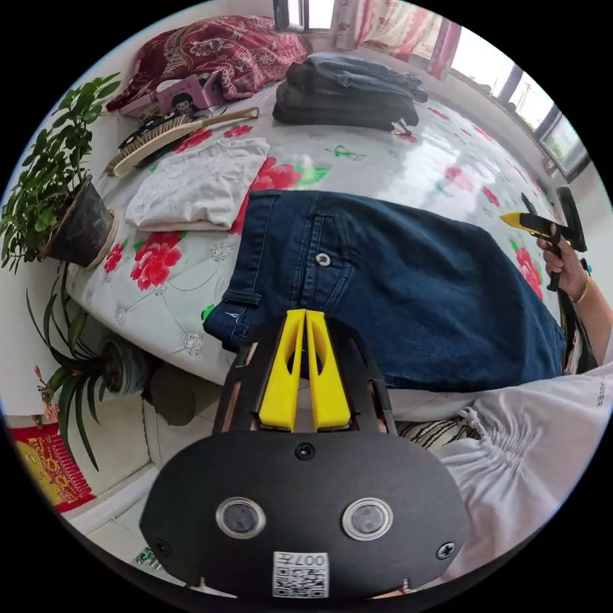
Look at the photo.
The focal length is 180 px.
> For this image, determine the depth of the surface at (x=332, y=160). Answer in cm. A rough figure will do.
About 33 centimetres.
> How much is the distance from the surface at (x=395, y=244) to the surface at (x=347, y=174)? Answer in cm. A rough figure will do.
They're about 22 centimetres apart.
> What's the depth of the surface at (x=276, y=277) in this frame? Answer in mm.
Estimated at 228 millimetres.
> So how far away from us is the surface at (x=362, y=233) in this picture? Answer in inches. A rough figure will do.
About 9 inches.
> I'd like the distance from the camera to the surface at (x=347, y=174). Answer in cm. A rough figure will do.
It's about 32 centimetres away.
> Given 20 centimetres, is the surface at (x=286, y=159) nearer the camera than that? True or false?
False
